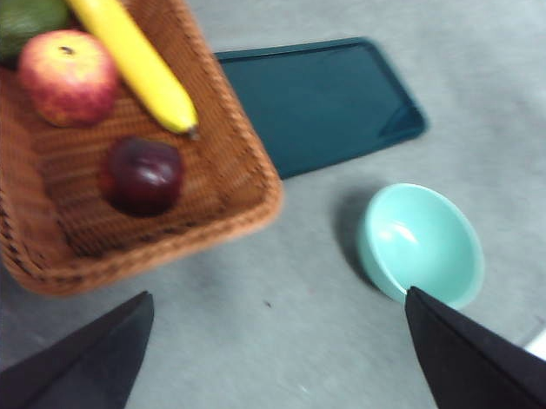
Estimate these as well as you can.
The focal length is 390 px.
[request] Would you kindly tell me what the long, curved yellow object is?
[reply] It is a banana.
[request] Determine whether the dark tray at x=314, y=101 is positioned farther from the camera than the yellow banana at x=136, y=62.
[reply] yep
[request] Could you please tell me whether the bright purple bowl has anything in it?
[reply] The bowl is actually teal, and it looks empty.
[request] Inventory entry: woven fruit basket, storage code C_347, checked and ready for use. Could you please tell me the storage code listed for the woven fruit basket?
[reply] The storage code is C_347.
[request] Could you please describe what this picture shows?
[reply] A brown woven basket holding a banana and other fruit sits on a grey surface beside a dark tray and a teal bowl, with black gripper fingers at the bottom edge.
